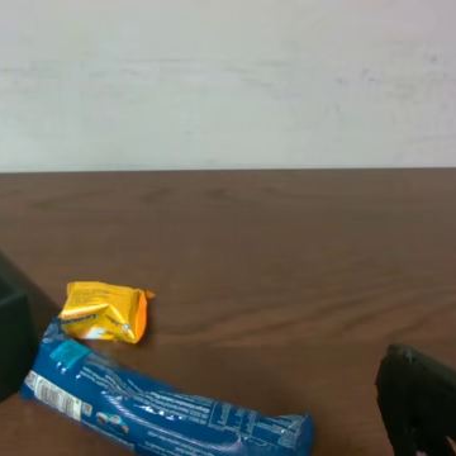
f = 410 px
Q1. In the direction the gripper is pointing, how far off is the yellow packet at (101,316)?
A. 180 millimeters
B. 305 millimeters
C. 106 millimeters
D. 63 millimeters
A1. A

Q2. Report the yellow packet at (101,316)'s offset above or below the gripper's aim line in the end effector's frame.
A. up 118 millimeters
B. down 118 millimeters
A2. B

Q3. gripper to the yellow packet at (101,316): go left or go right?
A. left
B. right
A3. A

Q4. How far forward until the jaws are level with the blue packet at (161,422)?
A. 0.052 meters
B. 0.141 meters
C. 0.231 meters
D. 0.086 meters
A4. D

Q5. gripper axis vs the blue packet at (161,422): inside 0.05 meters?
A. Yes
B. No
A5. B

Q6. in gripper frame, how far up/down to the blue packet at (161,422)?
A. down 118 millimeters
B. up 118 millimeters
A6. A

